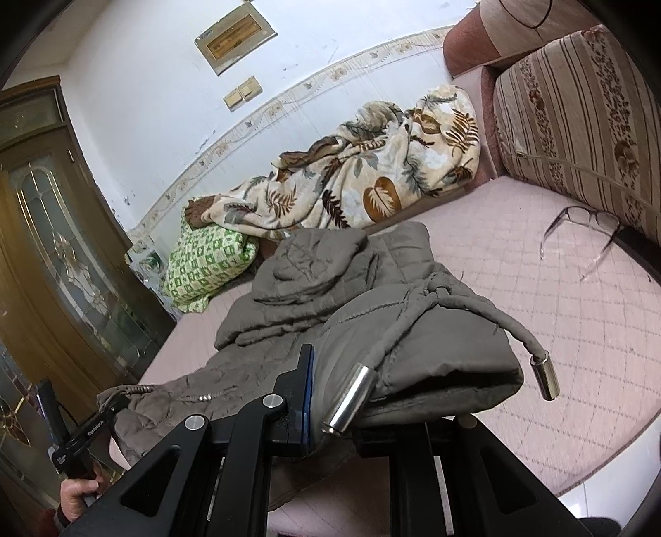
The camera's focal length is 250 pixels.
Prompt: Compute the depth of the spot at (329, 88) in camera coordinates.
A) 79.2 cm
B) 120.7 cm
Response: A

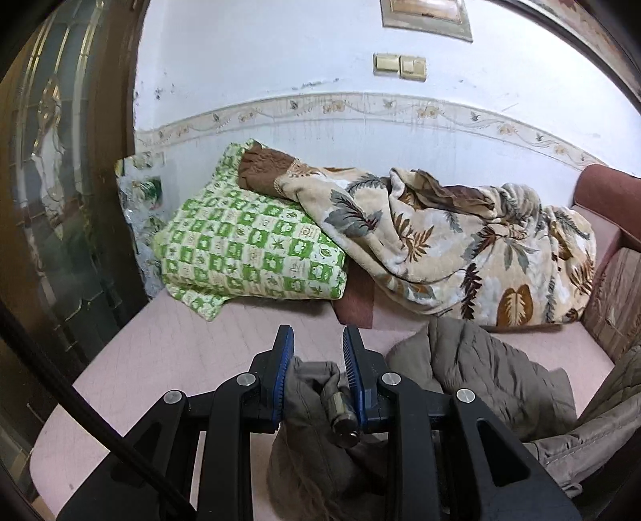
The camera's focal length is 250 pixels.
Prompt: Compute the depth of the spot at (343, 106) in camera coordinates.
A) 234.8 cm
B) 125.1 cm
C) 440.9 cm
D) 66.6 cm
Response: D

